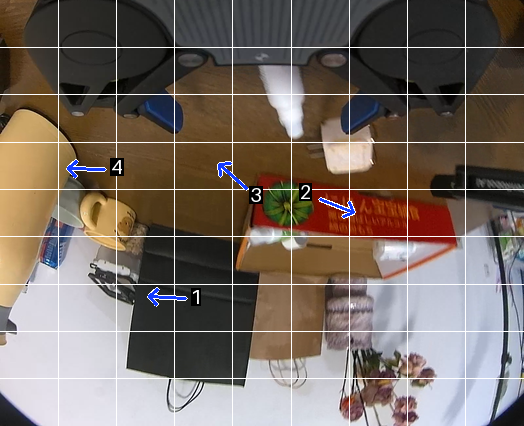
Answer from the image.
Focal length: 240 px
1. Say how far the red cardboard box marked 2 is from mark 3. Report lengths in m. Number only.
0.173
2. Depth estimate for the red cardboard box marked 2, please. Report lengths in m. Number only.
0.284
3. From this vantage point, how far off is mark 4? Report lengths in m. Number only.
0.276
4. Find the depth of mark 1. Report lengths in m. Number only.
0.419
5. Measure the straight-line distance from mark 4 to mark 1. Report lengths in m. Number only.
0.293
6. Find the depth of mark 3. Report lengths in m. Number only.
0.288
